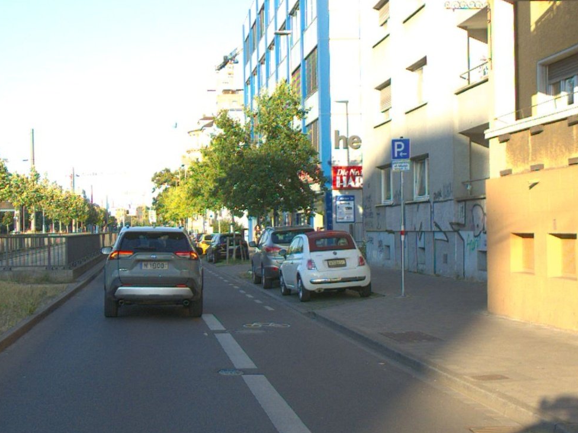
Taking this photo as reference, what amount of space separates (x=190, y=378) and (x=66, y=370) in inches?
60.4

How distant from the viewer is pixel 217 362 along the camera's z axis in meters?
11.4

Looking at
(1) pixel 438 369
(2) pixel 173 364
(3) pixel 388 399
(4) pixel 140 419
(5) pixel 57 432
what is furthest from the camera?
(2) pixel 173 364

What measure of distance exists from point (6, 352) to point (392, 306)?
7900 mm

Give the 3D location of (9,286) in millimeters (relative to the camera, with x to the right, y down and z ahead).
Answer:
(-7217, 1722, 24276)

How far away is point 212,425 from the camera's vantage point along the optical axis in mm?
7706

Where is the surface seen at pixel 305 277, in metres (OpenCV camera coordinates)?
(0.38, 1.30, 21.38)

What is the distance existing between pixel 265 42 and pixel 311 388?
187 ft

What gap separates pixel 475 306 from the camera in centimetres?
1723

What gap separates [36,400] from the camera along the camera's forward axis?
8743mm

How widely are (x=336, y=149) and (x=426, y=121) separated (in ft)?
52.3

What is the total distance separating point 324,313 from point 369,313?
889mm

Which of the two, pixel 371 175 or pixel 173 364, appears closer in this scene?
pixel 173 364

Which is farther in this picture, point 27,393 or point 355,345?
point 355,345

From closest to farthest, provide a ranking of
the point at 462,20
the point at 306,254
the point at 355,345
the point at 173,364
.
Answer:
the point at 173,364, the point at 355,345, the point at 306,254, the point at 462,20

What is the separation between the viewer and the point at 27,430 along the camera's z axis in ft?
24.2

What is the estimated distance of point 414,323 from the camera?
1499cm

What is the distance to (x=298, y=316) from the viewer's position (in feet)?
58.9

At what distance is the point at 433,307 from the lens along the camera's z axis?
1732 centimetres

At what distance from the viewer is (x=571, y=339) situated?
1216 centimetres

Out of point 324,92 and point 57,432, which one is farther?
point 324,92

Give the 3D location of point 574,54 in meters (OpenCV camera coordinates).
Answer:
(5.68, -3.10, 19.61)

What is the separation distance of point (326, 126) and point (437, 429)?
123ft
